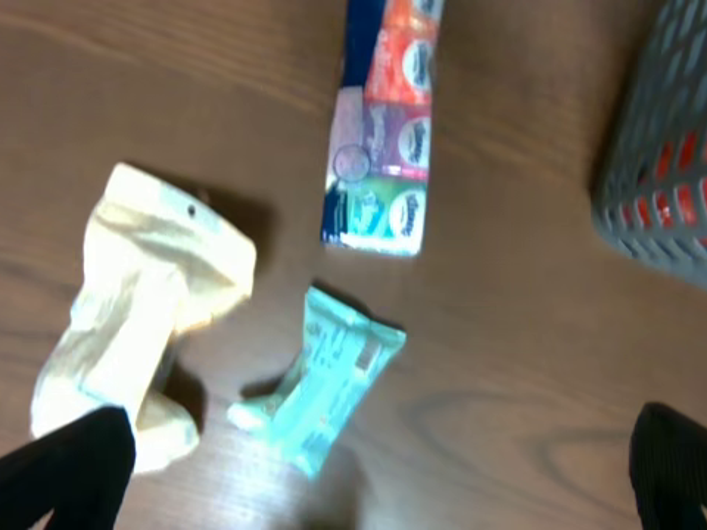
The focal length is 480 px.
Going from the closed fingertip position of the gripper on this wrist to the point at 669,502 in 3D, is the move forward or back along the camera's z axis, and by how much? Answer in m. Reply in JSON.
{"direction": "back", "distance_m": 0.025}

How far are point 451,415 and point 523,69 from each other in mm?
298

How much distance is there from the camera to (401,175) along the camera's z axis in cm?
34.3

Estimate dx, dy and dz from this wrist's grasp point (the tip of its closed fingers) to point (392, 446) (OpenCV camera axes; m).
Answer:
(0.032, 0.117, 0.300)

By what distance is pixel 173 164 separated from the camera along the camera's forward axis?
1.298 ft

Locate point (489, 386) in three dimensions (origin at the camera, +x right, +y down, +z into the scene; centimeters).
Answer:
(11.4, 10.1, 39.7)

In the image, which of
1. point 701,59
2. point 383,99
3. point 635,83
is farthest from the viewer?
point 635,83

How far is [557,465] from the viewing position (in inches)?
15.60

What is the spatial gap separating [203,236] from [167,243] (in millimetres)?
29

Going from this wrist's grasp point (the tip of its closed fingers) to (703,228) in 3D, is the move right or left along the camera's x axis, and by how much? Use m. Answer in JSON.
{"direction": "right", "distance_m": 0.184}

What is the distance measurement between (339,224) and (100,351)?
19.9 cm

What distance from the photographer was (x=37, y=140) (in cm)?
39.4

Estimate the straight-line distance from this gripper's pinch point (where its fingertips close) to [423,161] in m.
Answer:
0.275

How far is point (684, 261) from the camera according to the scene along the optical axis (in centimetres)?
30.1

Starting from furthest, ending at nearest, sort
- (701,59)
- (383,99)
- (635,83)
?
(635,83)
(383,99)
(701,59)

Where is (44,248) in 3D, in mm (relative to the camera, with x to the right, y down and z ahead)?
(-254, -14, 393)

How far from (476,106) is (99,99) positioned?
31.4 centimetres

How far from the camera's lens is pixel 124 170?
0.386m

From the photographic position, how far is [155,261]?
351 millimetres

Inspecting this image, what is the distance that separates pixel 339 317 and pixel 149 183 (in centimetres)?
18.4

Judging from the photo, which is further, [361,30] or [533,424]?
[533,424]

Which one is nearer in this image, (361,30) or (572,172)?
(361,30)

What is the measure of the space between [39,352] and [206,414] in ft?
0.481

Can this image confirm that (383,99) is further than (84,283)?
No

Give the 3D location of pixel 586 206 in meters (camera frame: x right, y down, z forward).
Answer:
(0.197, -0.049, 0.401)

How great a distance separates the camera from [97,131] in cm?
39.5

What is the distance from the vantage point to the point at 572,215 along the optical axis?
1.314 ft
